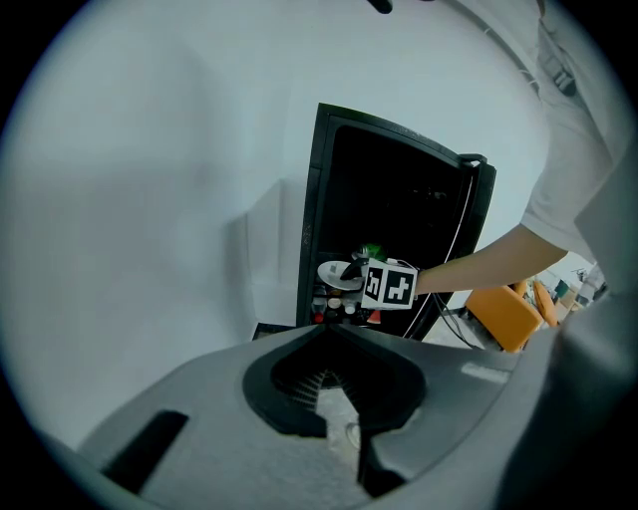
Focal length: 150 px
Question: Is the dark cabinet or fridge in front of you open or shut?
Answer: Open

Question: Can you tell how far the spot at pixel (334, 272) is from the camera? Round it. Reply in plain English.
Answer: Roughly 44 cm.

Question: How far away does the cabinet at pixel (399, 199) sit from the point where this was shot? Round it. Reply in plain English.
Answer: Around 47 cm.

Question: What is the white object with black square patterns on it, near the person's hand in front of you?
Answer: A cube with printed markers

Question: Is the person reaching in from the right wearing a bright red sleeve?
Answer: No, the person's sleeve is white or pale grey.

